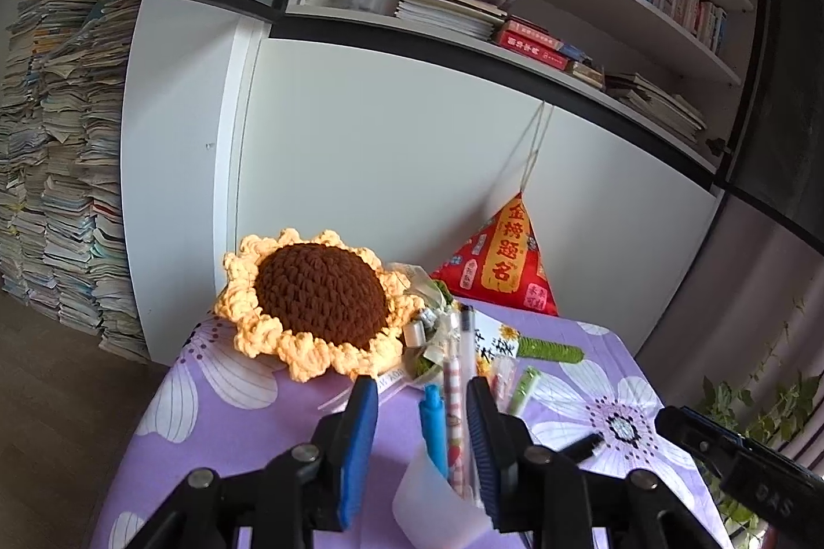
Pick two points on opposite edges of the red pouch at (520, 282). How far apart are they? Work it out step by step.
Actual size ≈ 18.0 cm
Edges: (475, 234), (550, 314)
Size in the image = √((550 − 475)² + (314 − 234)²) = 110 px
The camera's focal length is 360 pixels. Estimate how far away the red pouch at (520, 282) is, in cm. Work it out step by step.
Depth = focal length × actual size ÷ size in the image = 360 × 18.0 ÷ 110 = 58.9 cm
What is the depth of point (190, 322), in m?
0.65
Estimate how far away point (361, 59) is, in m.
0.47
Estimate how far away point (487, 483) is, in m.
0.08
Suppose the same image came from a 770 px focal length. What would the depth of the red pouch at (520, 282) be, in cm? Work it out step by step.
Depth = focal length × actual size ÷ size in the image = 770 × 18.0 ÷ 110 = 126.0 cm
